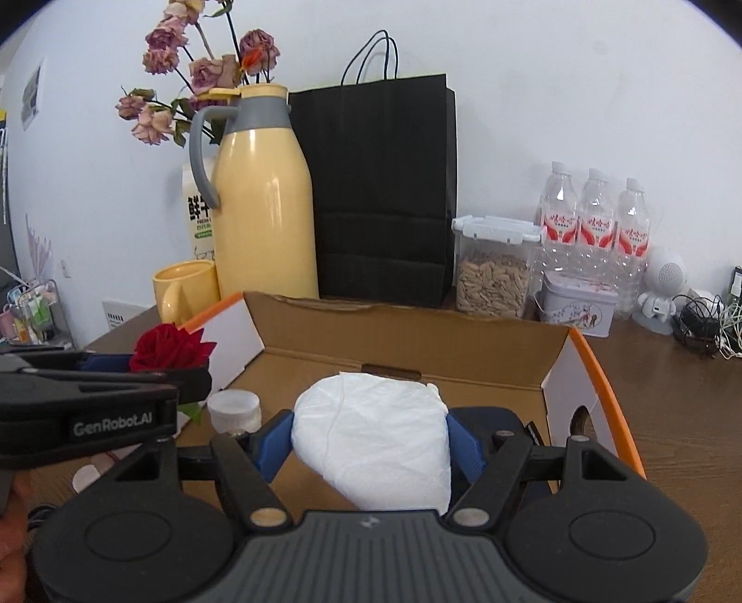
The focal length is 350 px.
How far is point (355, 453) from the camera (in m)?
0.12
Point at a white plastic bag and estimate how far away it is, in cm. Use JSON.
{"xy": [372, 434], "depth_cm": 12.8}
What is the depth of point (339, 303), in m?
0.32
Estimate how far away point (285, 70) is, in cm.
49.7
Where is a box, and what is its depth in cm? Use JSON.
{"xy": [583, 304], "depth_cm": 39.1}
